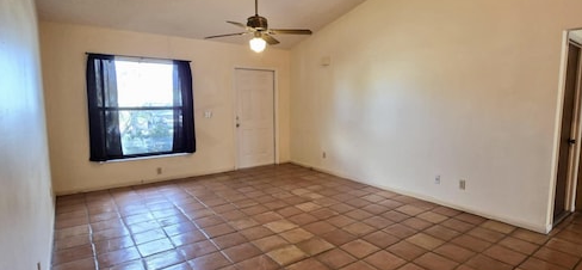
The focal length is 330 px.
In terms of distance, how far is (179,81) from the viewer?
5619mm

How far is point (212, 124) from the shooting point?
607 cm

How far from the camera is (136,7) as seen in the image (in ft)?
14.6

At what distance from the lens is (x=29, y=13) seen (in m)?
3.14

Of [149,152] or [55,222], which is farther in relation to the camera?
[149,152]

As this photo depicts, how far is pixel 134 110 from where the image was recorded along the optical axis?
5.35 m

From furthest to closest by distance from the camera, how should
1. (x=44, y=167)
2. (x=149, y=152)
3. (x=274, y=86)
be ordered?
1. (x=274, y=86)
2. (x=149, y=152)
3. (x=44, y=167)

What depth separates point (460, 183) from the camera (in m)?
3.92

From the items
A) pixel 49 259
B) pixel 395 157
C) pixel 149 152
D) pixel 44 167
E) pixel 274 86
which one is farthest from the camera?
pixel 274 86

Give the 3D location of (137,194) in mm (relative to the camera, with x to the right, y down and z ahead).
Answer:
(-2168, 843, 4971)

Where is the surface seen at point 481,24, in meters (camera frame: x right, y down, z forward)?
(2.15, -1.25, 3.56)

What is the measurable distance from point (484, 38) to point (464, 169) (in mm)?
1532

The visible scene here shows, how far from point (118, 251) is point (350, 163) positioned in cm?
352

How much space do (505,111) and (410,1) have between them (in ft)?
6.14

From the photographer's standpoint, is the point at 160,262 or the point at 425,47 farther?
the point at 425,47

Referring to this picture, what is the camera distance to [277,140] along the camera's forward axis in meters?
6.93

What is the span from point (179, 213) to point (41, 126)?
166 centimetres

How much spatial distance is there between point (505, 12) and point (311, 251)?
318 centimetres

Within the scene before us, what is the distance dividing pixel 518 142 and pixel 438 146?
93 cm

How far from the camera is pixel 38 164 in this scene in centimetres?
296

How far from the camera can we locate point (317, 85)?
6.09m

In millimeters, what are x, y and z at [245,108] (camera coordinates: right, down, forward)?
(-856, -518, 6474)
